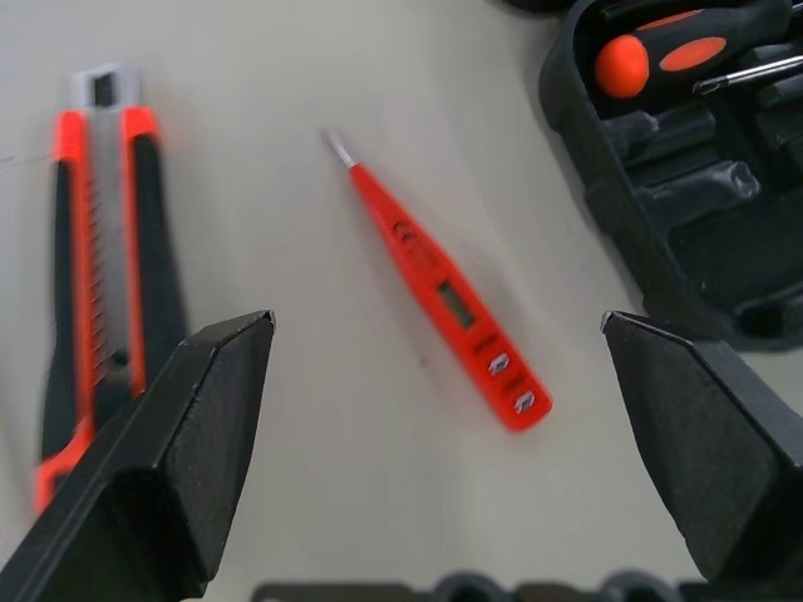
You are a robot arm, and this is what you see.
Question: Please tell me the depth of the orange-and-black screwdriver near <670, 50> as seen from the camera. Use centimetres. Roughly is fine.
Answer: The orange-and-black screwdriver near <670, 50> sits about 18cm away.

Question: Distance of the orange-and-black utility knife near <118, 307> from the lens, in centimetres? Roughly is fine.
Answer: Around 15cm.

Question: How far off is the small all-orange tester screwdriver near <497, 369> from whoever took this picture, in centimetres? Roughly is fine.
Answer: 16cm, roughly.

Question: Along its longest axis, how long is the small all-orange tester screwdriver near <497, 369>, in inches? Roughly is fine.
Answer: 5in end to end.

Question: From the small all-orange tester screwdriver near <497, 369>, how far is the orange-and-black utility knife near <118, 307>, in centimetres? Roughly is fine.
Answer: About 12cm, straight-line.

